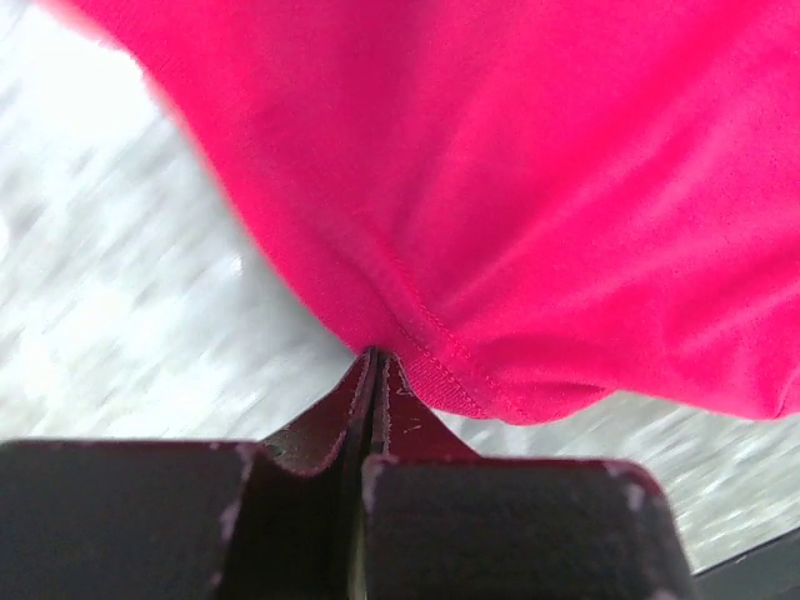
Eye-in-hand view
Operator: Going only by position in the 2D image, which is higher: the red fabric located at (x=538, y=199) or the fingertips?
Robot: the red fabric located at (x=538, y=199)
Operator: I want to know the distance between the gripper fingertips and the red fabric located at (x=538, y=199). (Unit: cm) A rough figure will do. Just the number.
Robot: 7
